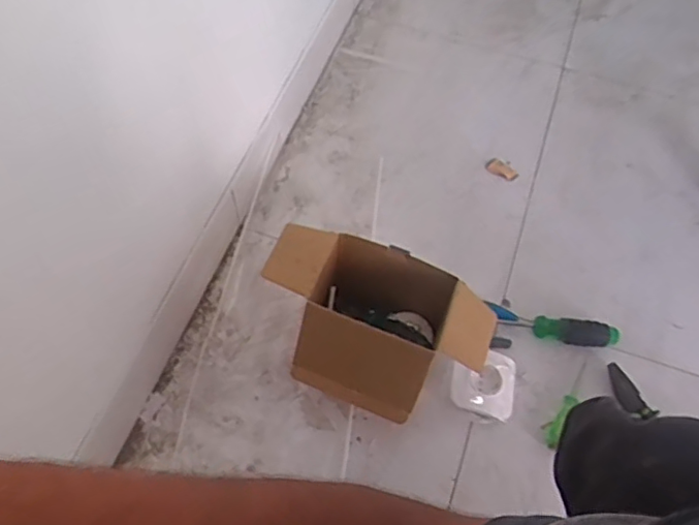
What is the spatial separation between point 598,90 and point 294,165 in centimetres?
51.1

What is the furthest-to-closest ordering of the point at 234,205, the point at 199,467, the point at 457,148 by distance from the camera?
1. the point at 457,148
2. the point at 234,205
3. the point at 199,467

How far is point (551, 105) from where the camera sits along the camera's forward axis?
1.025 m

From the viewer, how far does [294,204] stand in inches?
35.92

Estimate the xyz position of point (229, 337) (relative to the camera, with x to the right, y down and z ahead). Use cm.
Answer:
(-15.7, 9.8, 80.1)

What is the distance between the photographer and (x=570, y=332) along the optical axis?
0.799 meters

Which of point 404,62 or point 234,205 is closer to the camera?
point 234,205

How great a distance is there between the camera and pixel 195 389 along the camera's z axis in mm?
762

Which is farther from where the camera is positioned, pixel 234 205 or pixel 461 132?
pixel 461 132

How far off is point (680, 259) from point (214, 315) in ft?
2.256

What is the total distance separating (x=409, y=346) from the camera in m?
0.636

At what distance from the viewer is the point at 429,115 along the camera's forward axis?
3.299 feet

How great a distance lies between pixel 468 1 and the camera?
1185 mm

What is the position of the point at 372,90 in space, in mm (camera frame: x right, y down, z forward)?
(38, -292, 1036)

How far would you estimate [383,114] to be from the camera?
3.273 ft

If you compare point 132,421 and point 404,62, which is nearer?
point 132,421

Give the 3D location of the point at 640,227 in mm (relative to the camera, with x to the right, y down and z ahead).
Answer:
(445, -53, 934)

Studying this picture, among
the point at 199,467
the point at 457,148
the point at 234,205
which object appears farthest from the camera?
the point at 457,148

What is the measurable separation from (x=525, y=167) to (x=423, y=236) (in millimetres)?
206

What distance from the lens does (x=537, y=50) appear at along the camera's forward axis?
107.9 centimetres

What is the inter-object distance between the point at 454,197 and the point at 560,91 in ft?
1.001

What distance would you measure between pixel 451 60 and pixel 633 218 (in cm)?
40.1

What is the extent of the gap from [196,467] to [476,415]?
33.7 cm
